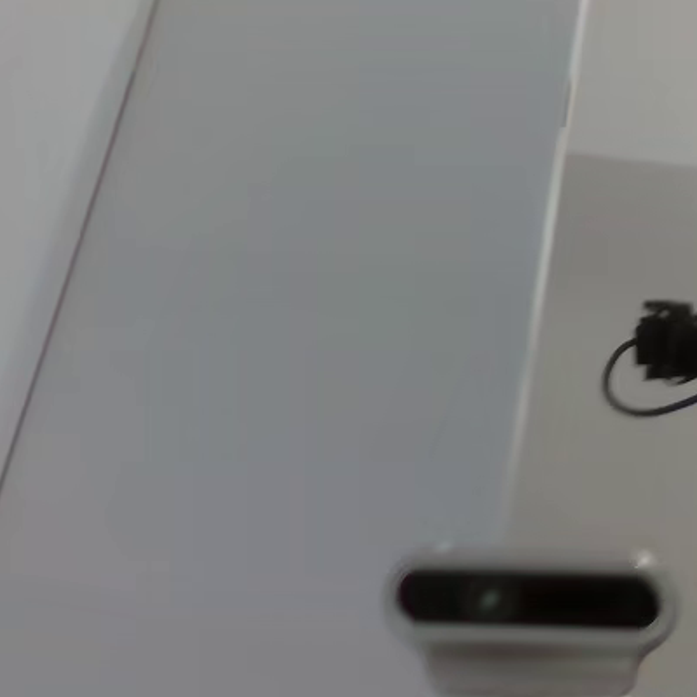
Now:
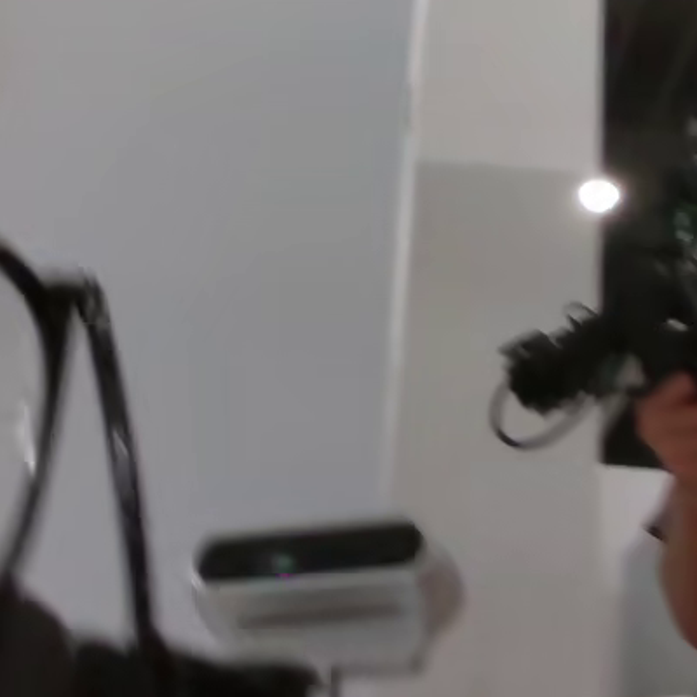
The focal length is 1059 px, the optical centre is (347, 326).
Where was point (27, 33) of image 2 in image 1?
[197, 23]
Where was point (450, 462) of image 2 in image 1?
[575, 460]
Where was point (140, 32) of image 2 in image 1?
[304, 24]
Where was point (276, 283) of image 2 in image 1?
[424, 274]
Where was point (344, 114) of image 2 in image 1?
[500, 109]
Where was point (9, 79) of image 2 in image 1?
[179, 67]
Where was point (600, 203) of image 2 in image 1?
out of view
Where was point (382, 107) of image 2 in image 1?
[539, 104]
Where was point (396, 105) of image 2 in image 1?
[553, 102]
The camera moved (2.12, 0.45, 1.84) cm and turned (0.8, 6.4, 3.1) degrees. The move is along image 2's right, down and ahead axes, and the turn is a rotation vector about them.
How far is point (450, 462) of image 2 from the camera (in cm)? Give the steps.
Match in image 1: (575, 460)
Lens distortion: small
Without the rotation = (575, 460) rotated by (-0.8, -6.4, -3.1) degrees = (461, 463)
Parallax in x = 461 − 450 = 11 px
Pixels from centre = 461 − 347 = 114 px
Depth = (focal length × move right − pixels from centre × move ahead) ÷ parallax = (1059 × 2.12 − 114 × 1.84) ÷ 11 = (2245.08 − 209.76) ÷ 11 = 2035.32 ÷ 11 = 185.0 cm
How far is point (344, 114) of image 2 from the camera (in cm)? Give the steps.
Match in image 1: (500, 109)
Lens distortion: small
Without the rotation = (500, 109) rotated by (-0.8, -6.4, -3.1) degrees = (369, 122)
Parallax in x = 369 − 344 = 25 px
Pixels from centre = 369 − 347 = 22 px
Depth = (focal length × move right − pixels from centre × move ahead) ÷ parallax = (1059 × 2.12 − 22 × 1.84) ÷ 25 = (2245.08 − 40.48) ÷ 25 = 2204.6 ÷ 25 = 88.2 cm
